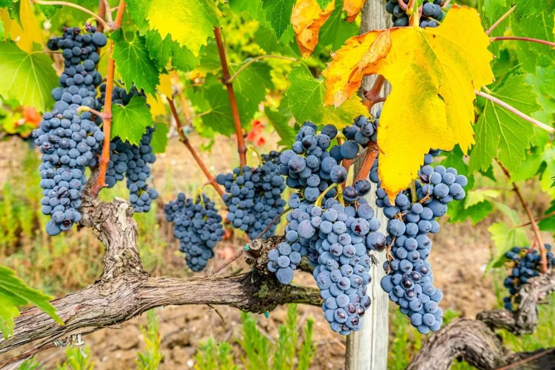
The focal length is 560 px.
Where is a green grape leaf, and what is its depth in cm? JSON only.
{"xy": [505, 124], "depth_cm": 61.0}
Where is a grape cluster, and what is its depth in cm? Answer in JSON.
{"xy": [417, 243], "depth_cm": 54.1}
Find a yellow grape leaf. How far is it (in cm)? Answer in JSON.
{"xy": [417, 87], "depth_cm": 46.6}
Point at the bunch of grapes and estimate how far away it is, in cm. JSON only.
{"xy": [69, 129], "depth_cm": 65.2}
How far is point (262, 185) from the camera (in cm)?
75.2
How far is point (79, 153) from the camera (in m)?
0.659
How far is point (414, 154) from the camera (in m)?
0.471
